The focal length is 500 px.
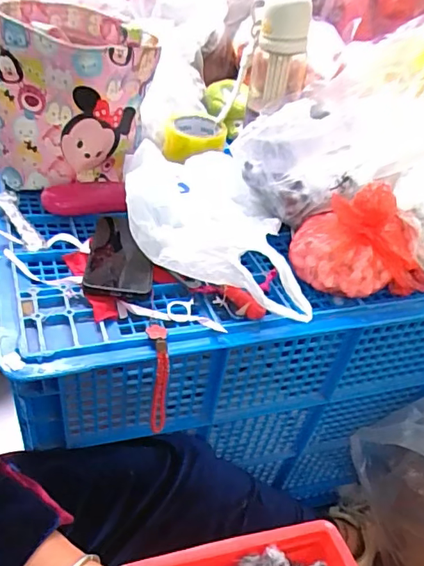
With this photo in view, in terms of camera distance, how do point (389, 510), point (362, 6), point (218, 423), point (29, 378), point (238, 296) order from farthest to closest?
point (362, 6), point (389, 510), point (218, 423), point (238, 296), point (29, 378)

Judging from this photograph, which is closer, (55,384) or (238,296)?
(55,384)

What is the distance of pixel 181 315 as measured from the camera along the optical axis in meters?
0.57

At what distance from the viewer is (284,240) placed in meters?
0.73

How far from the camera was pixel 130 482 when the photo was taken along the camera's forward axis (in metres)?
0.55

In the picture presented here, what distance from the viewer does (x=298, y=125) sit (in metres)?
0.62

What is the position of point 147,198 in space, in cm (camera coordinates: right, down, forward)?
(-8.0, -9.3, 61.2)

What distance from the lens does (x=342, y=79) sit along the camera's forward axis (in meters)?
0.79

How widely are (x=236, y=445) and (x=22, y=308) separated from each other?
36.8 cm

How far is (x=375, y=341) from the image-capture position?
0.66 m

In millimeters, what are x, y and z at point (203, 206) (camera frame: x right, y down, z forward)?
(-16, -92, 680)

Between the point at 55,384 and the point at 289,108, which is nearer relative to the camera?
the point at 55,384

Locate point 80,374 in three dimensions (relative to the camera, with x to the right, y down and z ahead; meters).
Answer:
(-0.140, 0.098, 0.503)

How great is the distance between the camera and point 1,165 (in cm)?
72.5

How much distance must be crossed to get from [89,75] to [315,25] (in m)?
0.59

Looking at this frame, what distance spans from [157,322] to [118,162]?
30.3cm

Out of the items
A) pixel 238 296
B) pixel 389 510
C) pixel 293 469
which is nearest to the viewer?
pixel 238 296

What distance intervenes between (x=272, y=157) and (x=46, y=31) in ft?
0.98

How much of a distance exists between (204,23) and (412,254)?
569 mm

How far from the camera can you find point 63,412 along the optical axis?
530mm

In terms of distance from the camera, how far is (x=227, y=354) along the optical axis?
0.57 metres

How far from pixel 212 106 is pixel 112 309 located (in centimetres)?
53.4

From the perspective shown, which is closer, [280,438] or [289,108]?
[289,108]
